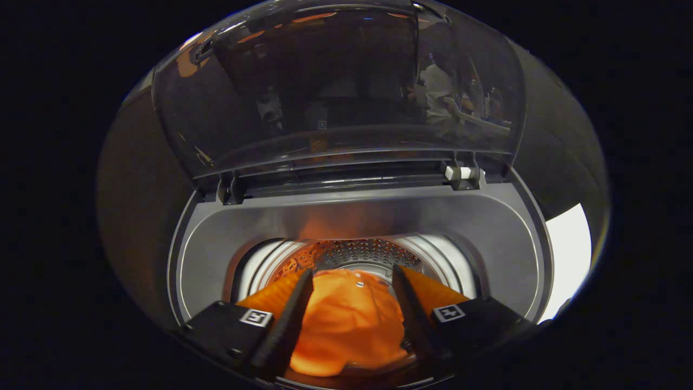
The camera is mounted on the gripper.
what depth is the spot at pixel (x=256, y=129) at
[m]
I'd say 0.176 m.
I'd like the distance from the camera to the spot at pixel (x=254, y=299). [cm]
Looks like 7.3 cm.
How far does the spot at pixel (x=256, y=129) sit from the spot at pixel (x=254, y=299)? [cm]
Just about 20.4 cm.
